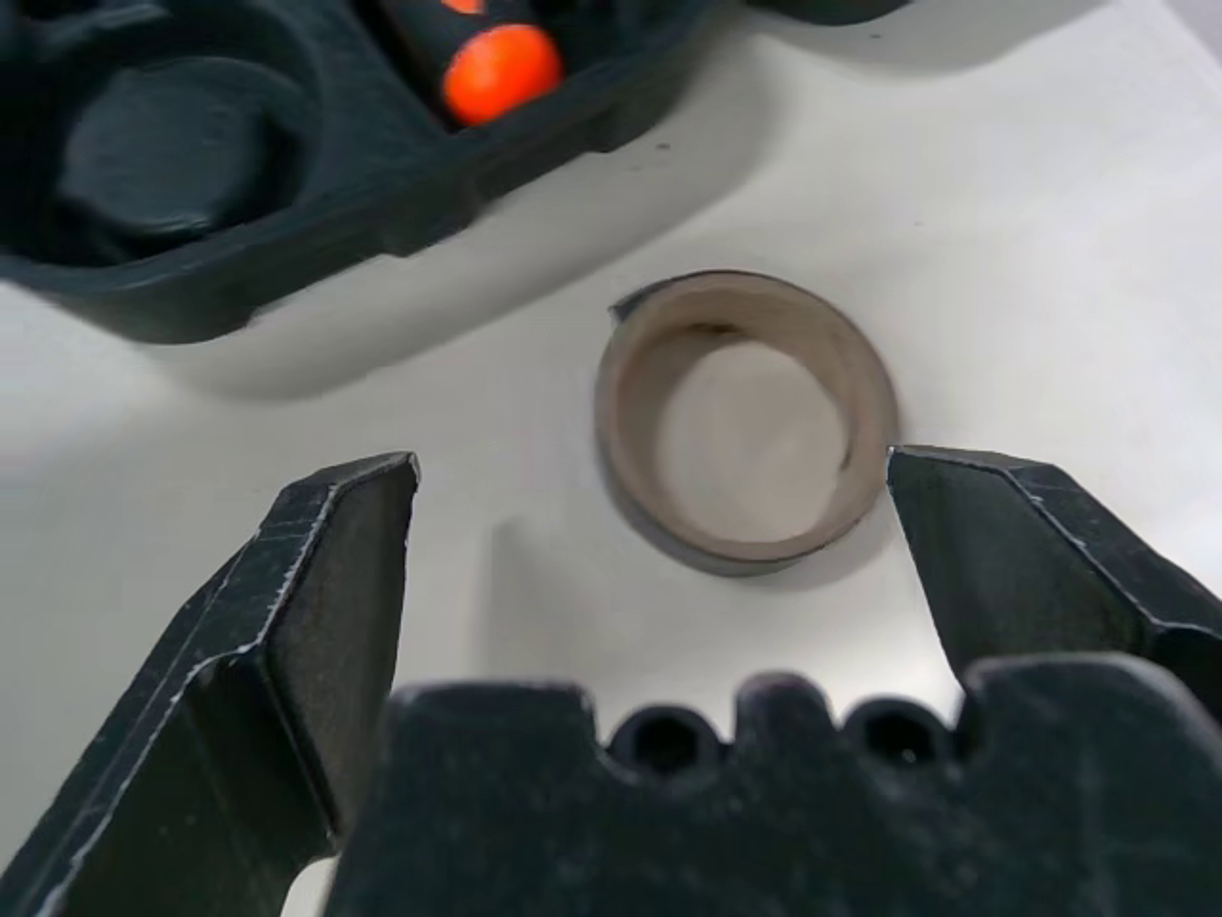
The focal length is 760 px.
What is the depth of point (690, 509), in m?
0.137
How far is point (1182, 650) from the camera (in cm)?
5.9
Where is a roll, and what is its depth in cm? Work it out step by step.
Pixel: (743, 419)
Endpoints: (596, 424), (898, 424)
Span in the image = 898 - 596 = 302 px
Actual span ~ 5.6 cm
Distance from the camera = focal length * actual span / span in the image = 760 * 5.6 / 302 = 14.1 cm
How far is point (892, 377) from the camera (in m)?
0.147
